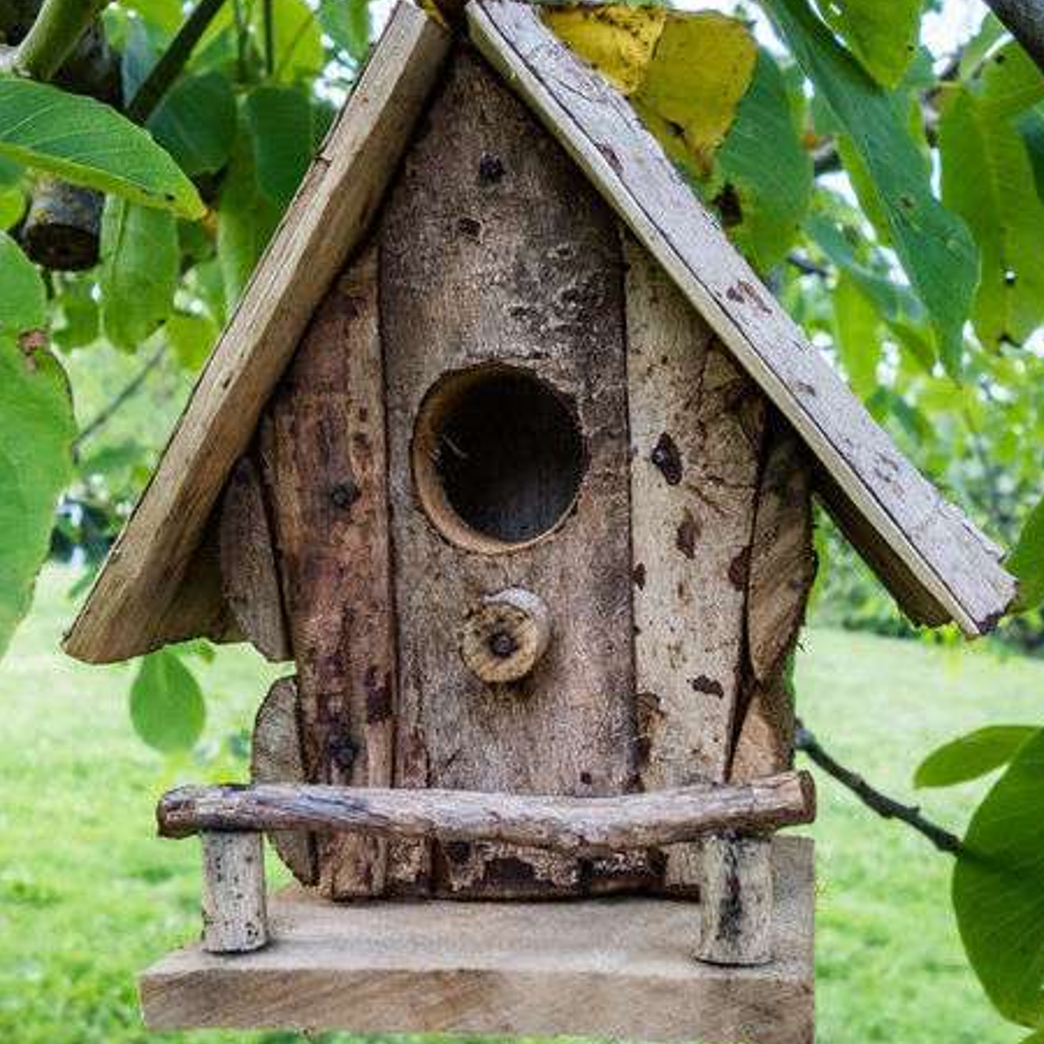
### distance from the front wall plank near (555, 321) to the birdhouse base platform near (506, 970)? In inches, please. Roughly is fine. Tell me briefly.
Approximately 7 inches.

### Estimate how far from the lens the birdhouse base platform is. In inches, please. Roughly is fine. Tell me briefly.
Its depth is about 25 inches.

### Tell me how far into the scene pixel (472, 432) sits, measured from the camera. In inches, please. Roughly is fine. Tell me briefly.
Looks like 31 inches.

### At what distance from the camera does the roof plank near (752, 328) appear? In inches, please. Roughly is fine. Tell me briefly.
Depth: 25 inches.

